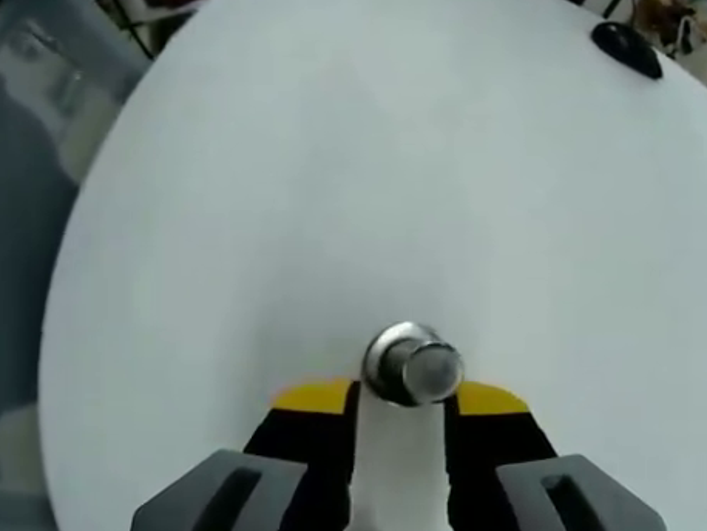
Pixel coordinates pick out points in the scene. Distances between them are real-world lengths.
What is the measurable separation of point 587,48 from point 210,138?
36.0 cm

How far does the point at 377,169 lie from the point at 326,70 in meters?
0.089

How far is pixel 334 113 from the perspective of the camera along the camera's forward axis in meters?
0.183

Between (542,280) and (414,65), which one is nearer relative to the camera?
(542,280)

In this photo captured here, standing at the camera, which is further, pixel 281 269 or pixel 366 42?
pixel 366 42

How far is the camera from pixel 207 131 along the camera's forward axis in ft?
0.595

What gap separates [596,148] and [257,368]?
25.9cm

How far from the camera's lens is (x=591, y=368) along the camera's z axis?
0.140 m

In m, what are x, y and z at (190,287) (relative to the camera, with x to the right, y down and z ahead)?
(-0.085, 0.013, 0.155)

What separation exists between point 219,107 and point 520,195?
19.8cm

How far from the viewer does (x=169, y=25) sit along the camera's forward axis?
1.480ft

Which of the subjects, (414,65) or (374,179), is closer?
(374,179)

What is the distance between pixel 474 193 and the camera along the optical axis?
167 millimetres

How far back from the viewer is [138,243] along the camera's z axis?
0.162 meters

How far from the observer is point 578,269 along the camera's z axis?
0.155 meters

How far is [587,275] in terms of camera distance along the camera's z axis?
154mm

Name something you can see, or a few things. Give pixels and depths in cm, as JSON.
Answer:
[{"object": "large bolt", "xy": [412, 363], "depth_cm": 8.2}]

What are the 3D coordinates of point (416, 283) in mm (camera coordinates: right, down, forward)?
(30, 9, 154)
